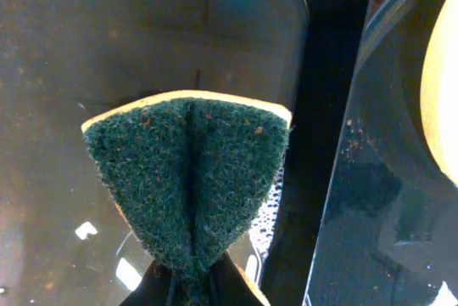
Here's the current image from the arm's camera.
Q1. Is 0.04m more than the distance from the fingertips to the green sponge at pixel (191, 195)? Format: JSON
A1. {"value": true}

